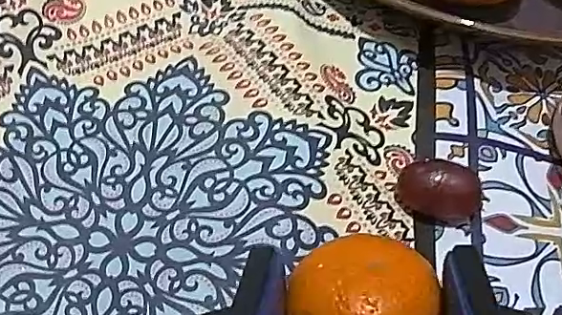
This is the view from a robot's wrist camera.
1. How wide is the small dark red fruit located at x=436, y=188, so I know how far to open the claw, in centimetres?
2.8 cm.
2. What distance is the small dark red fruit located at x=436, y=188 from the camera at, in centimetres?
18.2 cm.
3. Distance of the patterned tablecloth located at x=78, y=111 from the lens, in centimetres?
17.6 cm.
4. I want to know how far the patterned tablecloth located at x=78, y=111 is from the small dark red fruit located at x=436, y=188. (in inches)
4.7 in.
